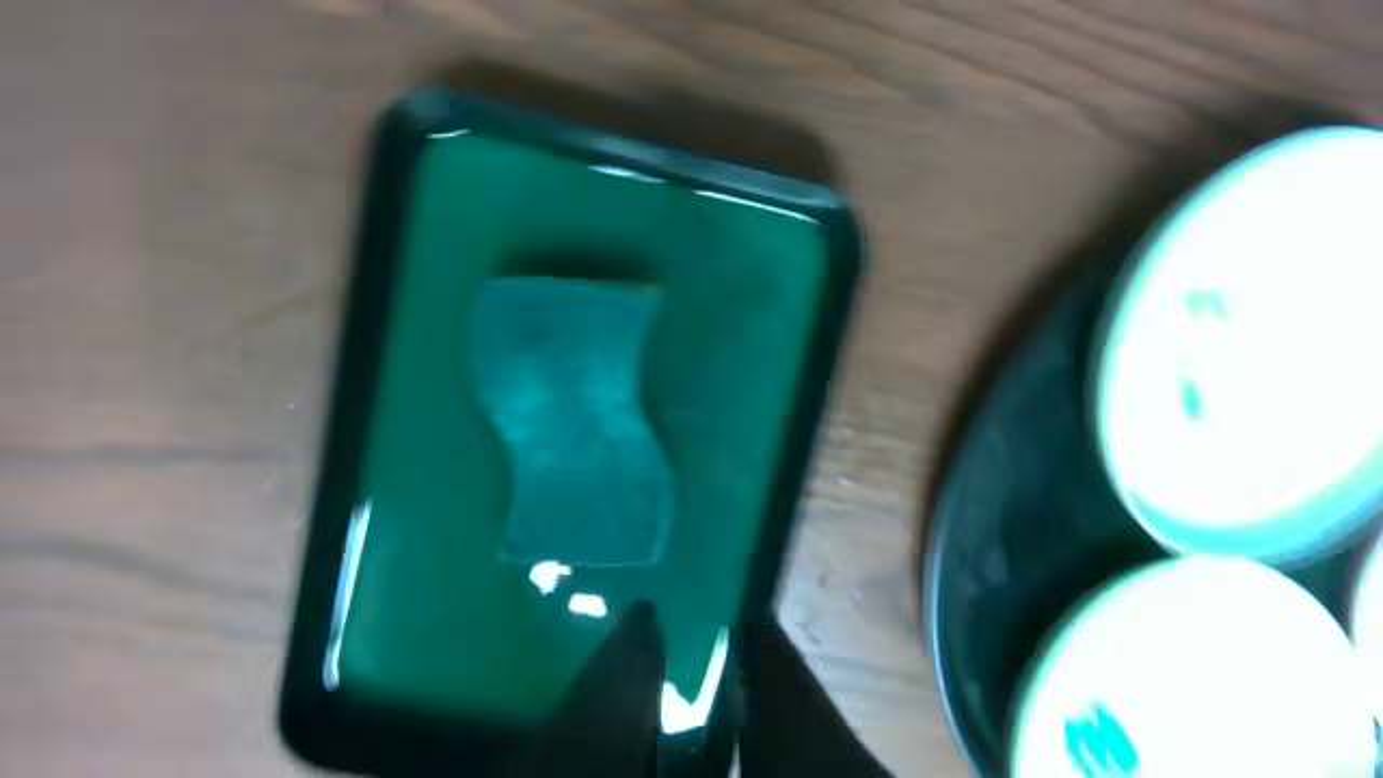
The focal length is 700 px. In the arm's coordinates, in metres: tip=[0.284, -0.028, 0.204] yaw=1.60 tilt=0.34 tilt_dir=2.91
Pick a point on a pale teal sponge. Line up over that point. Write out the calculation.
Pale teal sponge: pixel (575, 433)
Spot straight below the gripper: (651, 404)
Error right in the image ≈ -0.030 m
Error up in the image ≈ -0.008 m
Image right, in the arm's axes = (cos(yaw), sin(yaw)) = (cos(1.60), sin(1.60)) = (-0.029, 1.000)
Image up, in the arm's axes = (-sin(yaw), cos(yaw)) = (-1.000, -0.029)
Move = error right × image right + error up × image up = -0.030 × (-0.029, 1.000) + (-0.008) × (-1.000, -0.029) = (0.009, -0.030) m
Goal = tip + move = (0.284, -0.028) + (0.009, -0.030) = (0.293, -0.058) m
Length of the move = √(0.009² + (-0.030)²) = 0.031 m
Lined up before the move (within 0.02 m)? 0.031 ≥ 0.02, so no
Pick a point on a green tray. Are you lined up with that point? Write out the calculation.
Green tray: pixel (344, 539)
Spot straight below the gripper: (651, 404)
Error right in the image ≈ -0.131 m
Error up in the image ≈ -0.057 m
Image right, in the arm's axes = (cos(yaw), sin(yaw)) = (cos(1.60), sin(1.60)) = (-0.029, 1.000)
Image up, in the arm's axes = (-sin(yaw), cos(yaw)) = (-1.000, -0.029)
Move = error right × image right + error up × image up = -0.131 × (-0.029, 1.000) + (-0.057) × (-1.000, -0.029) = (0.061, -0.129) m
Goal = tip + move = (0.284, -0.028) + (0.061, -0.129) = (0.345, -0.157) m
Length of the move = √(0.061² + (-0.129)²) = 0.143 m
Lined up (within 0.02 m)? 0.143 ≥ 0.02, so no
